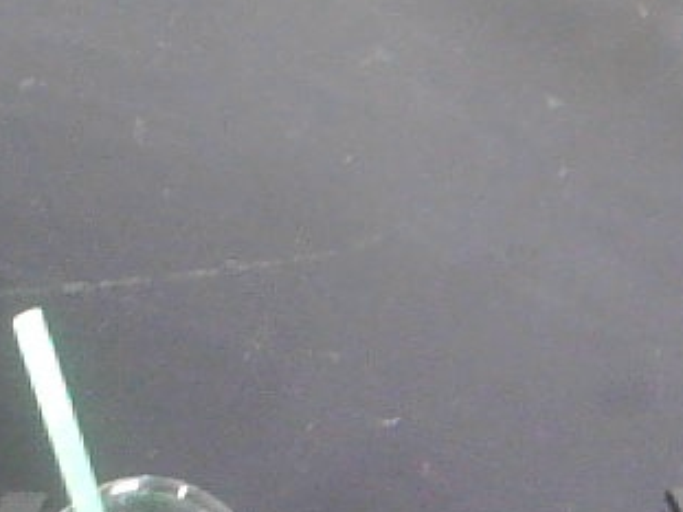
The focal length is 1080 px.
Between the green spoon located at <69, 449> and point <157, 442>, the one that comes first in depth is the green spoon located at <69, 449>.
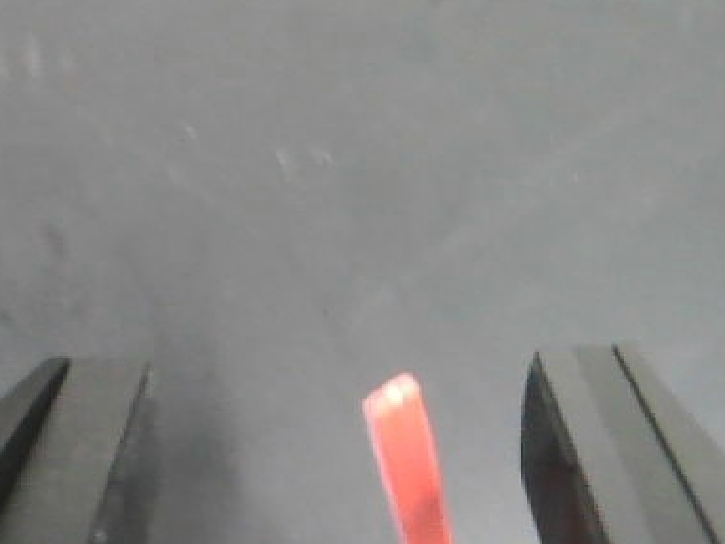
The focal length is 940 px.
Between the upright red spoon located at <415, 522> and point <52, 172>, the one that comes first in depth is the upright red spoon located at <415, 522>.
